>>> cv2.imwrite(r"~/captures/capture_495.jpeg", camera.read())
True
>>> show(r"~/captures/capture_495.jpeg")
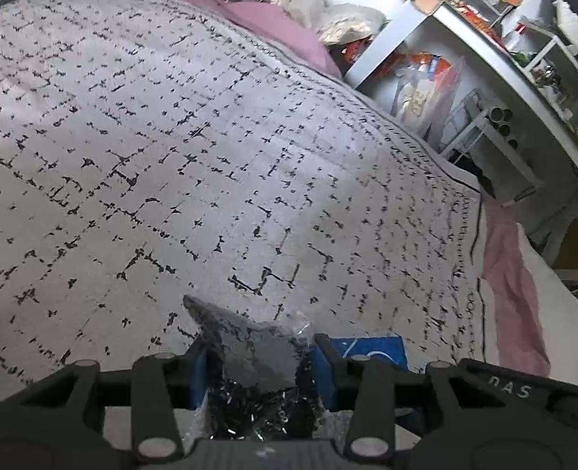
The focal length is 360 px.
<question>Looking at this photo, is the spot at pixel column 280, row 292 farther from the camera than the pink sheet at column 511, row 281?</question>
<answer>No</answer>
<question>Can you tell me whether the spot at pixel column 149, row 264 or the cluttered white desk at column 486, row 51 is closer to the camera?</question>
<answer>Pretty sure it's the spot at pixel column 149, row 264.</answer>
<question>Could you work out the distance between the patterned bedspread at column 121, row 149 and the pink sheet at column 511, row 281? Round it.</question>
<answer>They're about 50 cm apart.</answer>
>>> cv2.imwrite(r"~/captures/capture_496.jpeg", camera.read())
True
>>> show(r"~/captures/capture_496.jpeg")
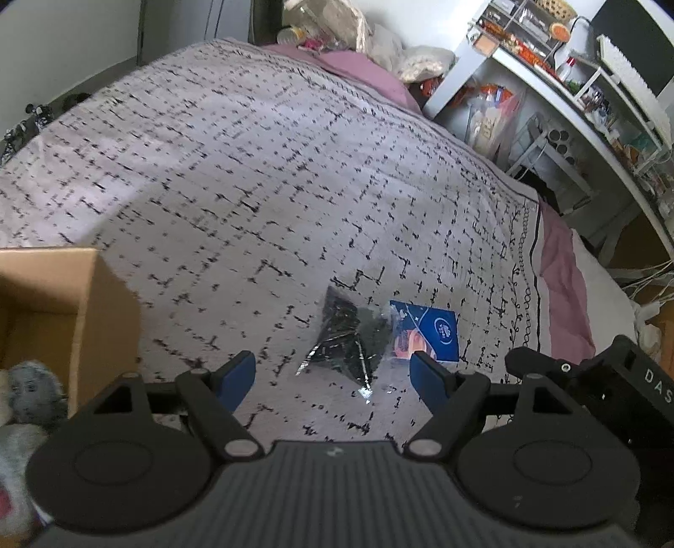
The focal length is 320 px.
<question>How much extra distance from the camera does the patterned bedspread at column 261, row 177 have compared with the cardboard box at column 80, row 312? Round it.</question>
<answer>Estimated 20 cm.</answer>
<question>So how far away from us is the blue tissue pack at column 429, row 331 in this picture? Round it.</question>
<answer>26 cm.</answer>
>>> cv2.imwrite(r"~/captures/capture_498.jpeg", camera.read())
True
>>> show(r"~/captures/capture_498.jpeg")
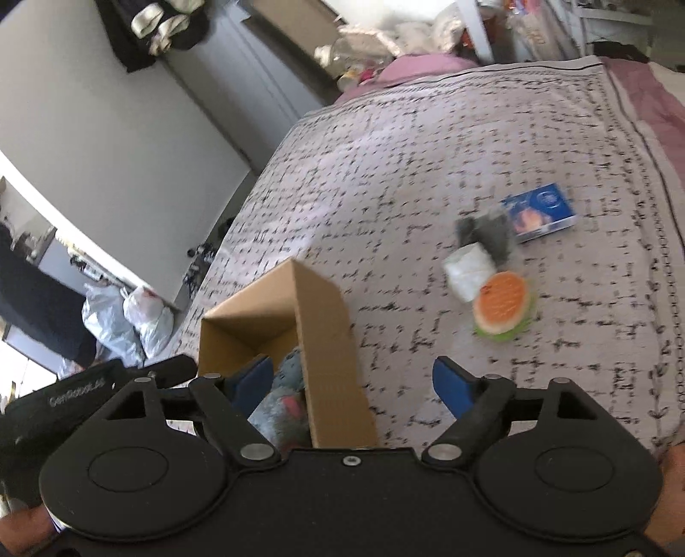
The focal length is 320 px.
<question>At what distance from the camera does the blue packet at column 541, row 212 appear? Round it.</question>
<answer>Looks like 28 cm.</answer>
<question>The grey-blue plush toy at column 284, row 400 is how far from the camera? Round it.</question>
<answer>About 28 cm from the camera.</answer>
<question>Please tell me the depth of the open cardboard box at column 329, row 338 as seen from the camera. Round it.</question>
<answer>The open cardboard box at column 329, row 338 sits about 28 cm away.</answer>
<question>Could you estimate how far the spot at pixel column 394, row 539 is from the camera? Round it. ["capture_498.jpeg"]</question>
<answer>I'd estimate 4 cm.</answer>
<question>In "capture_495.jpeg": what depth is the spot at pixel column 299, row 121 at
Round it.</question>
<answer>Around 40 cm.</answer>
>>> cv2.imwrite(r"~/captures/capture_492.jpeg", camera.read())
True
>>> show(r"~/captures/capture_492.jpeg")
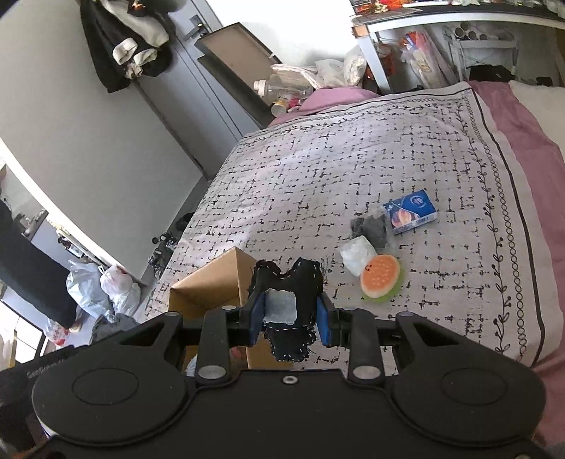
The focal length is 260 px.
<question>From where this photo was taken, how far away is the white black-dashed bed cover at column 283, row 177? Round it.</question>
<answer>About 60 cm from the camera.</answer>
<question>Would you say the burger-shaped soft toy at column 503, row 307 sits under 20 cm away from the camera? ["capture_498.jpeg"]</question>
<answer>No</answer>
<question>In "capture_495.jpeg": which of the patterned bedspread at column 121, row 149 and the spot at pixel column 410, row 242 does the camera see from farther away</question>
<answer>Probably the spot at pixel column 410, row 242.</answer>
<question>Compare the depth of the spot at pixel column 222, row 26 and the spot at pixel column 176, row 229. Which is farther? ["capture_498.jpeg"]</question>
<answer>It would be the spot at pixel column 176, row 229.</answer>
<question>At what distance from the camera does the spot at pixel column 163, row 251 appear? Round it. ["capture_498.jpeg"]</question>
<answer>Roughly 130 cm from the viewpoint.</answer>
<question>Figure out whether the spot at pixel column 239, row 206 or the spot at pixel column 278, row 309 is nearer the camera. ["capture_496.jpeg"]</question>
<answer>Going with the spot at pixel column 278, row 309.</answer>
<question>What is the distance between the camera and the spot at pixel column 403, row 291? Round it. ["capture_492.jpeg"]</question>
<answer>Looks like 31 cm.</answer>
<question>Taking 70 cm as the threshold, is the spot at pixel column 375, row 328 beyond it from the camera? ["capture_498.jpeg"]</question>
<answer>No</answer>
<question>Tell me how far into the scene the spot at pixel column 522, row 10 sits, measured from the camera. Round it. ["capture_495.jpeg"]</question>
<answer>67 cm.</answer>
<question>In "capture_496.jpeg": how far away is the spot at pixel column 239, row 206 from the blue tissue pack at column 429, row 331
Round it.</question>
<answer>About 21 cm.</answer>
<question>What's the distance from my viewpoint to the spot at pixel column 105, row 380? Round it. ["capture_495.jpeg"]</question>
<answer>Close to 8 cm.</answer>
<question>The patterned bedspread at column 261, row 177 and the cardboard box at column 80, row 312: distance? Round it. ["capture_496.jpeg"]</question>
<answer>That's roughly 24 cm.</answer>
